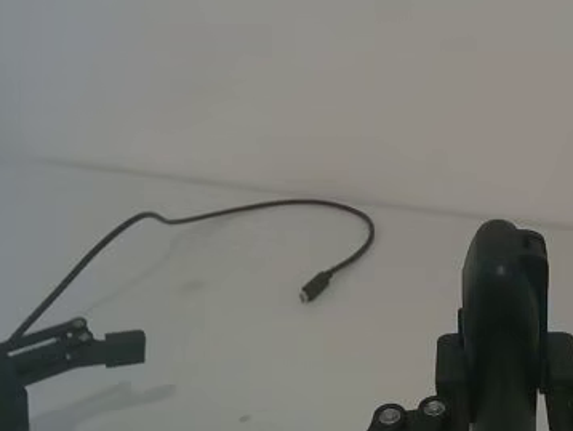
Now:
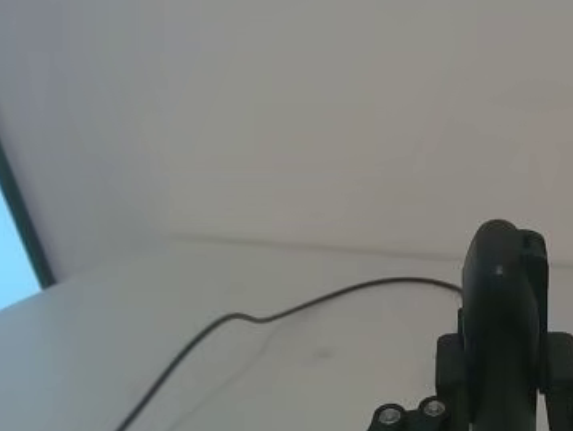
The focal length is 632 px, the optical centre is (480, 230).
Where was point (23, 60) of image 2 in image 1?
out of view
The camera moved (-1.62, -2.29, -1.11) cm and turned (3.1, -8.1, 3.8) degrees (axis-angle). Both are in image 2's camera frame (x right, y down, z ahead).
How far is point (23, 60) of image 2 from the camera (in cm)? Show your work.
In image 1: out of view, so can't triangulate
Depth ≈ 76.5 cm
